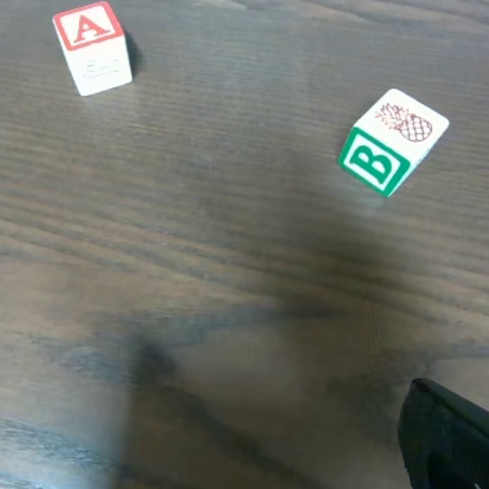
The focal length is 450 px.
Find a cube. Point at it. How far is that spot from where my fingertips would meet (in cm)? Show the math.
Where the fingertips would meet: at (185, 402), depth ≈ 9.5 cm
Cube: at (90, 45), depth ≈ 22.1 cm
Ahead = object depth − fingertip depth = 22.1 − 9.5 = 12.6 cm
Right of the fingertips ≈ -4.8 cm
Down from the fingertips ≈ -13.1 cm
Total distance = √(ahead² + right² + down²) = √(12.6² + (-4.8)² + (-13.1)²) = 18.8 cm
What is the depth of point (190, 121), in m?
0.236
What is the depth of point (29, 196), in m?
0.219
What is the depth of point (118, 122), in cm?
23.7
